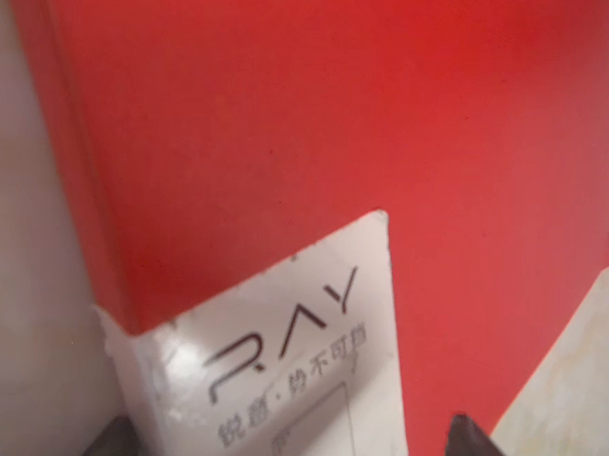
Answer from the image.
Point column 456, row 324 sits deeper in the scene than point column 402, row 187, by 30 mm.
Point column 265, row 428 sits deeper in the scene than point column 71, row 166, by 27 mm.
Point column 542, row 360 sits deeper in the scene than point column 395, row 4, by 104 mm.
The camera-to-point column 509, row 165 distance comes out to 156 mm.
